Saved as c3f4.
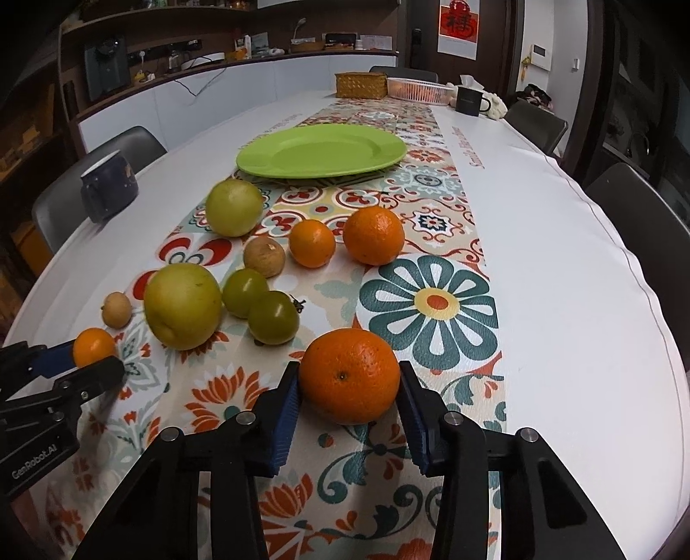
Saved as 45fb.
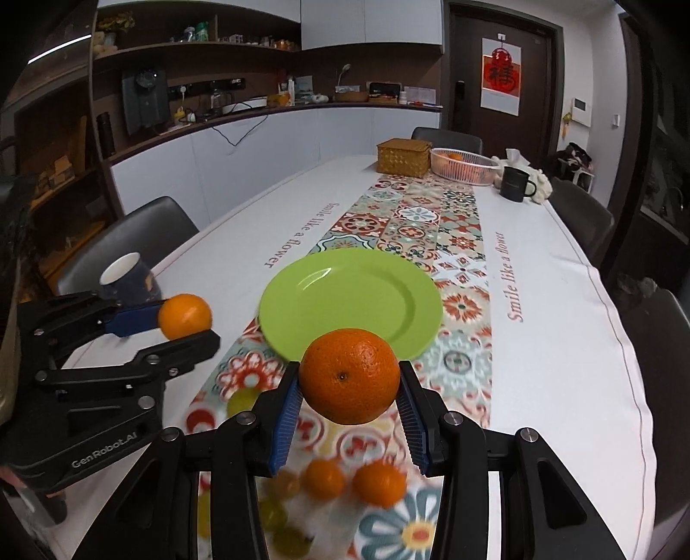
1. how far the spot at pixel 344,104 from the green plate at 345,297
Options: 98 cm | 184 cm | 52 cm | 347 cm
184 cm
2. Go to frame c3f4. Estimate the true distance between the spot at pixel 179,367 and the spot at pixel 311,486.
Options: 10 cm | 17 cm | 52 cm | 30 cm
10 cm
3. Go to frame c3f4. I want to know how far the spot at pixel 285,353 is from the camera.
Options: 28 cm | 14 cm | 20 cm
14 cm
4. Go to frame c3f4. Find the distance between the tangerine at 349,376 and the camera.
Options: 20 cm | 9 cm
9 cm
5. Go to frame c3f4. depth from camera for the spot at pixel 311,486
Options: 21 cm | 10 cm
10 cm
